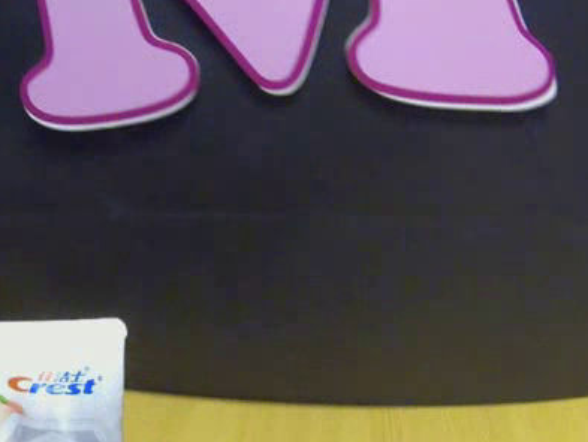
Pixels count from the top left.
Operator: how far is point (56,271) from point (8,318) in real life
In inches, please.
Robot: 4.3 inches.
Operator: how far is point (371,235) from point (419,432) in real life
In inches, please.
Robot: 9.7 inches.
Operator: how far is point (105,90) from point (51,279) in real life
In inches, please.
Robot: 8.2 inches.
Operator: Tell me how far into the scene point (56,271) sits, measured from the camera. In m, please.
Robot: 0.379 meters.
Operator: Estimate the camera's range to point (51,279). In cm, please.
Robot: 38.4 centimeters.
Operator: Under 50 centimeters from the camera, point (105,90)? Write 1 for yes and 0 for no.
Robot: 1
